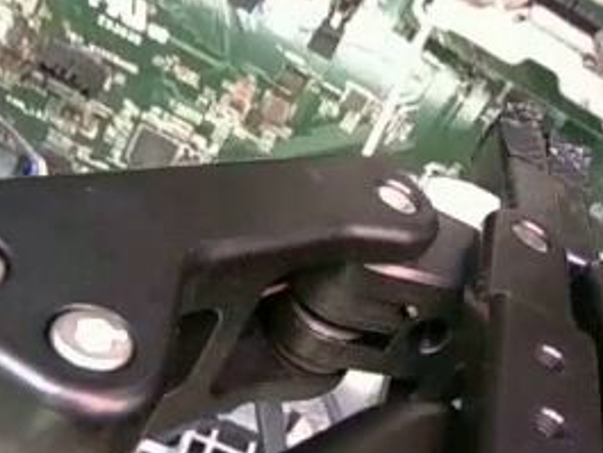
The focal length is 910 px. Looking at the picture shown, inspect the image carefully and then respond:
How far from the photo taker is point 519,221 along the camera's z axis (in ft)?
0.403

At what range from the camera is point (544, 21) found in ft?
0.683

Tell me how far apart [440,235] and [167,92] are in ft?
0.453

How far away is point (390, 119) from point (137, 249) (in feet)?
0.518

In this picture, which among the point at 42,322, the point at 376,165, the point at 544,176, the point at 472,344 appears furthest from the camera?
the point at 544,176

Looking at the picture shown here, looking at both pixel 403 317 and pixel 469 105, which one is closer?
pixel 403 317

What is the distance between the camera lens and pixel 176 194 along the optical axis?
0.096m

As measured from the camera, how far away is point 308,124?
241 millimetres

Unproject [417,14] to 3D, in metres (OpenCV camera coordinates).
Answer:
(0.028, -0.051, 0.219)

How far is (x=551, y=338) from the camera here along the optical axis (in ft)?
0.310

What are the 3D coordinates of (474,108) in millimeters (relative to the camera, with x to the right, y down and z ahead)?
(45, -30, 229)

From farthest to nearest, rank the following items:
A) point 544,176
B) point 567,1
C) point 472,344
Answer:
point 567,1, point 544,176, point 472,344

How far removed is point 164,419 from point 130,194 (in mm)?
24

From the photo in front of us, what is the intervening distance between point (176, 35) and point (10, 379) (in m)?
0.178

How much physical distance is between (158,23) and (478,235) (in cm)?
13.4

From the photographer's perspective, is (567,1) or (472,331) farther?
(567,1)

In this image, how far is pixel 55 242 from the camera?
0.082m

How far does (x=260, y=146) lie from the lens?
0.247 meters

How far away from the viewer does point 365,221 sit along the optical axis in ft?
0.349

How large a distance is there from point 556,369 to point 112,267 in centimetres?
4.4

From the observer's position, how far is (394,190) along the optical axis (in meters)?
0.118

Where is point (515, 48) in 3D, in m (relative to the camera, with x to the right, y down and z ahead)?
(0.050, -0.042, 0.208)
